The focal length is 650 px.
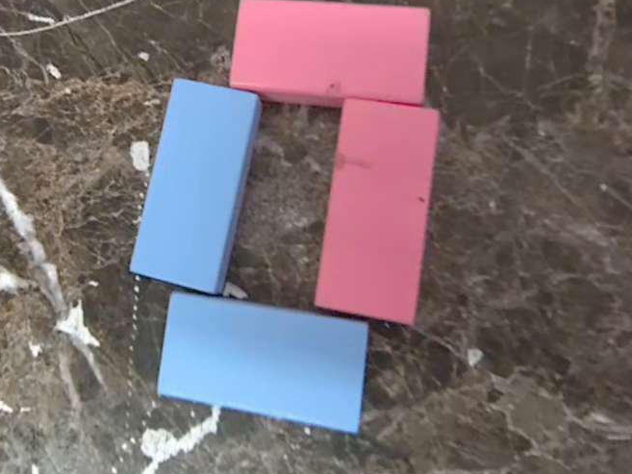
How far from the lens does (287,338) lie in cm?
19.8

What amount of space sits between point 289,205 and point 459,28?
0.078m

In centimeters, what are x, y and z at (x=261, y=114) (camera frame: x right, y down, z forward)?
(-2.0, -3.9, 21.7)

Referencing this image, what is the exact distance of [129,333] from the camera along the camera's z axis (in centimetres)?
21.4

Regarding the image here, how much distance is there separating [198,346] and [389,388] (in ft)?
0.197

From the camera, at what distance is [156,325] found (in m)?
0.214

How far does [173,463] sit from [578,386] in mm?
125

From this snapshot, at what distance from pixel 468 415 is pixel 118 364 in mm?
111

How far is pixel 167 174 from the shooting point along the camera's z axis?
0.660 feet

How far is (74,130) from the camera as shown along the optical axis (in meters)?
0.218

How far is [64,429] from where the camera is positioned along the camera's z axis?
0.698 ft

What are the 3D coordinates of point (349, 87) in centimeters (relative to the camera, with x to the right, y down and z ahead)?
(0.9, -4.4, 20.1)

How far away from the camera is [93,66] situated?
0.720 feet

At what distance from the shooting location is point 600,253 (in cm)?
21.2

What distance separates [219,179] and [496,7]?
0.105 m

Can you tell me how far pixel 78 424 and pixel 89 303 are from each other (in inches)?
1.45

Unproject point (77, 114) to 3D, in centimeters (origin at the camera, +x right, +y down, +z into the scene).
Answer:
(-8.6, -4.1, 21.9)

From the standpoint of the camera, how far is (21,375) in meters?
0.214
